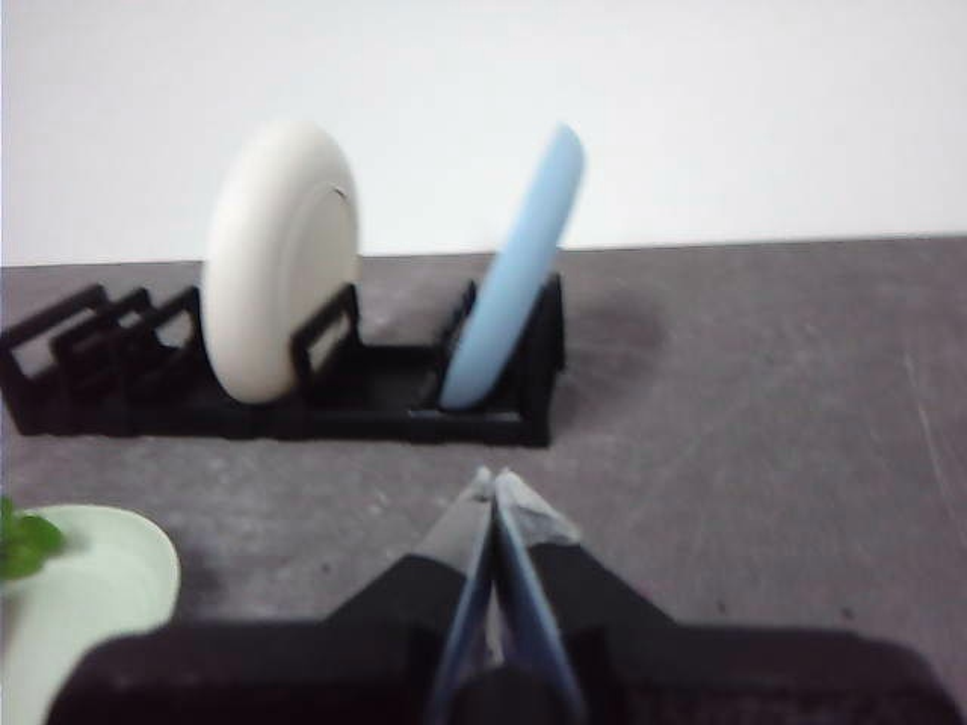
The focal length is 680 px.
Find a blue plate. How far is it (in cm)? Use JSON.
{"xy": [522, 272], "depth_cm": 35.9}
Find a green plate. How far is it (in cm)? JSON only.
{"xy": [92, 589], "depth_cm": 35.9}
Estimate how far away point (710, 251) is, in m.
0.73
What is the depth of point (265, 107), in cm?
77.1
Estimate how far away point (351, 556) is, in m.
0.36
